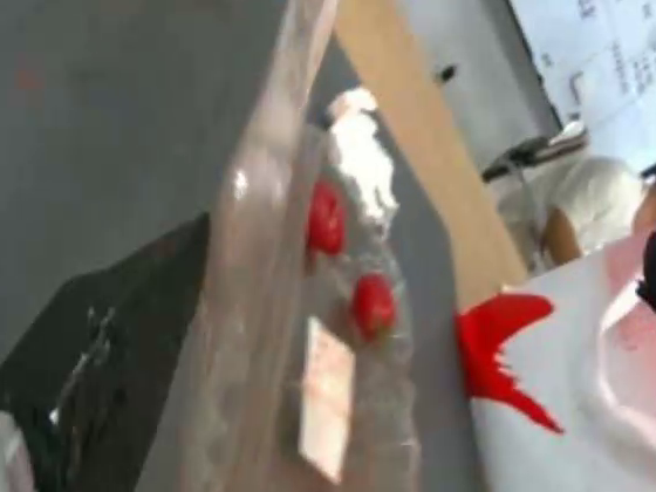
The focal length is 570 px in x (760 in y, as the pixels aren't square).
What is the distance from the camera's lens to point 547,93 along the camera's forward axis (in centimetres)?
285.6

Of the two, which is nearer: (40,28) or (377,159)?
(40,28)

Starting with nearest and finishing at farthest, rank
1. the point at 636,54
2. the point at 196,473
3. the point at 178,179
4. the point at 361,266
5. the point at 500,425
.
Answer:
the point at 196,473
the point at 178,179
the point at 361,266
the point at 500,425
the point at 636,54

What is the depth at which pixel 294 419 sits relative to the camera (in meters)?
0.240

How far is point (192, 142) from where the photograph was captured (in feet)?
0.829

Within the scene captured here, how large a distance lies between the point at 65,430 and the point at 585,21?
3027mm

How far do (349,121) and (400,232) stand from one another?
0.106 metres

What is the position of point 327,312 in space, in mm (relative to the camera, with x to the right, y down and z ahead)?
(1, 25, 285)

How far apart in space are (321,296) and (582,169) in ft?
6.849

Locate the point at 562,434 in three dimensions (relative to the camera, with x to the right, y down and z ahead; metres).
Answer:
(0.151, 0.090, 0.349)

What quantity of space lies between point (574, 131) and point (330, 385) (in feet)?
7.421

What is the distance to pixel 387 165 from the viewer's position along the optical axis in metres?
0.378

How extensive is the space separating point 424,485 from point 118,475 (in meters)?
0.264

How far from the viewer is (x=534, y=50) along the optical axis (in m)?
2.762

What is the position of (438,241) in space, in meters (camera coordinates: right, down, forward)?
(0.105, -0.003, 0.520)

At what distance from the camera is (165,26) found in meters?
0.263

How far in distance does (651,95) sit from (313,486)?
3.128 meters

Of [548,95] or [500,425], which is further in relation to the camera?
[548,95]

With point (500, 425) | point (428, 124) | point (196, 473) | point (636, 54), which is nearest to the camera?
point (196, 473)

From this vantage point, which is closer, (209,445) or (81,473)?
(81,473)

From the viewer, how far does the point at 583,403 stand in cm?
34.4

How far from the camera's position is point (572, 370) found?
361 millimetres

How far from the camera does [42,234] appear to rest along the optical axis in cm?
17.6
